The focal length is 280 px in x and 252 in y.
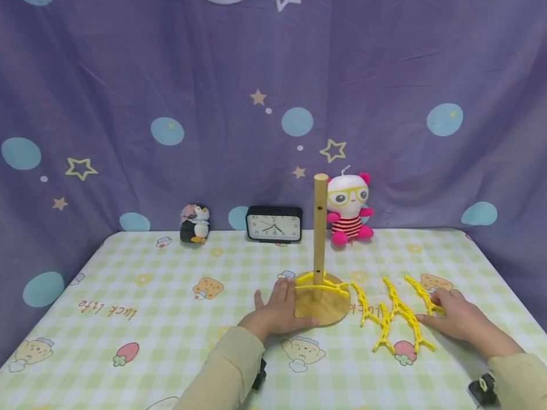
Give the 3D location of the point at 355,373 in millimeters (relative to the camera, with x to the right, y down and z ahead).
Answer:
(140, 318, 465)

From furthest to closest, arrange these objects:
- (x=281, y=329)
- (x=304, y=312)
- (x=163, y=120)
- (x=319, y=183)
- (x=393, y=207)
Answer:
(x=393, y=207), (x=163, y=120), (x=304, y=312), (x=281, y=329), (x=319, y=183)

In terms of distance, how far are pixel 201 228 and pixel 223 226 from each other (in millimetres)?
82

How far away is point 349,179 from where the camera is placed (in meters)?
0.67

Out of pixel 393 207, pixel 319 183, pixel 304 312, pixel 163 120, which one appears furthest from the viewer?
pixel 393 207

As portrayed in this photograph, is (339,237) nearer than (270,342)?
No

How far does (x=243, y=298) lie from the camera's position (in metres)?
0.60

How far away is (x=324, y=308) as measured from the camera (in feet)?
1.84

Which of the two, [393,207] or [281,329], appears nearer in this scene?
[281,329]

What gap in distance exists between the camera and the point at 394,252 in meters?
0.69

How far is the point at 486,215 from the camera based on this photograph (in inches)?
26.39

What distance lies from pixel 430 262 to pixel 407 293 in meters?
0.13

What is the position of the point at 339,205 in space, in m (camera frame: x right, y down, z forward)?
(0.162, 0.002, 0.669)

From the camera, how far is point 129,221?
0.80 m

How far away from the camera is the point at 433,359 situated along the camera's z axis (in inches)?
18.66

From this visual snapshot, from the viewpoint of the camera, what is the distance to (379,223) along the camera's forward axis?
0.77 m

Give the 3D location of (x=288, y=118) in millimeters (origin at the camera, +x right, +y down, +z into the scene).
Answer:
(33, -217, 624)

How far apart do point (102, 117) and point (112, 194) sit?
9.11 inches

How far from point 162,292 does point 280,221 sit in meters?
0.33

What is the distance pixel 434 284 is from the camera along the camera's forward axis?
605 millimetres

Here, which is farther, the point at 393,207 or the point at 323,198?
the point at 393,207

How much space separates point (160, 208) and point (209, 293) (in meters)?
0.31

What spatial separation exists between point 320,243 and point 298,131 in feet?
1.04
